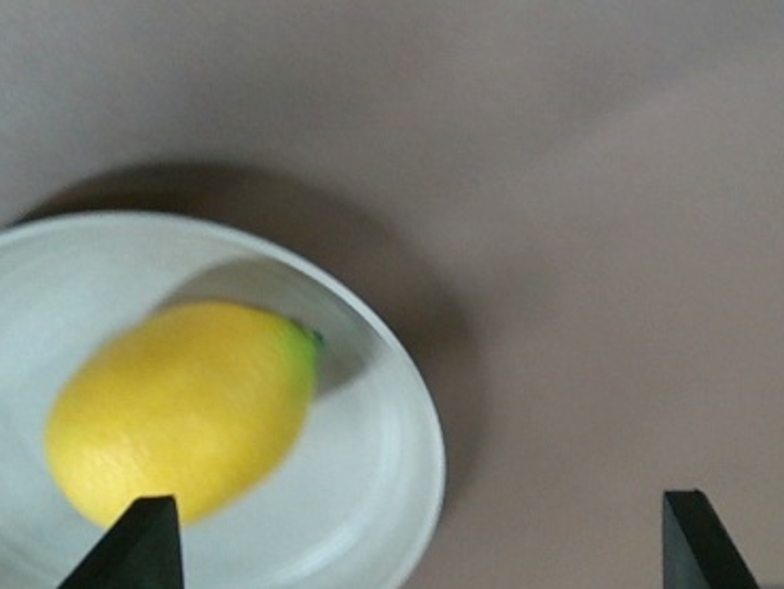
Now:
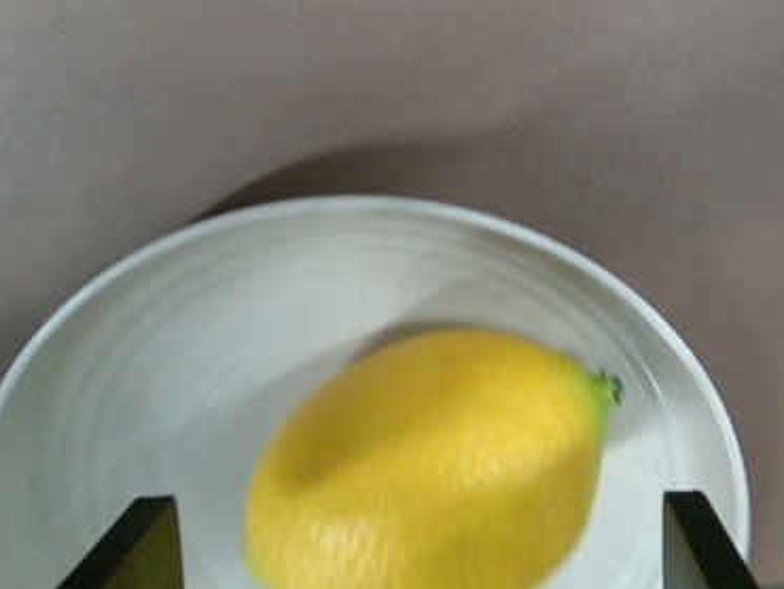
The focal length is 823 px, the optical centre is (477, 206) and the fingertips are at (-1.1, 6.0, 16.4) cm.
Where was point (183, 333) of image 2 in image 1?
[13, 310]
